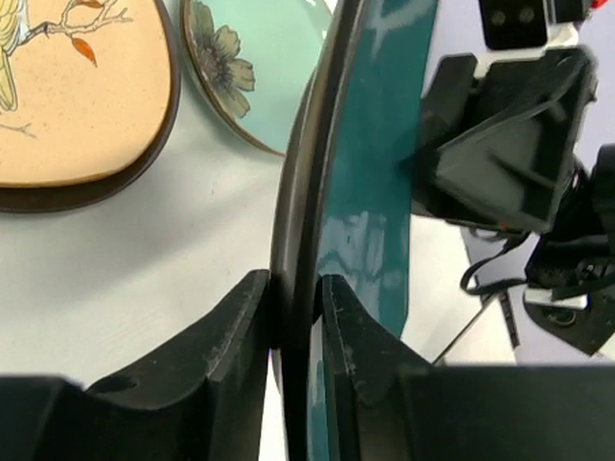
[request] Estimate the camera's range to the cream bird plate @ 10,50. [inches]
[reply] 12.7 inches
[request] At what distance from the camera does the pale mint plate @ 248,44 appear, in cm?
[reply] 47.1 centimeters
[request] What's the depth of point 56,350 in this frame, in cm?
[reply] 34.1 centimeters
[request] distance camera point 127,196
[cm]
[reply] 38.8 centimeters
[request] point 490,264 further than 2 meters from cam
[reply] No
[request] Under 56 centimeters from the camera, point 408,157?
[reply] Yes
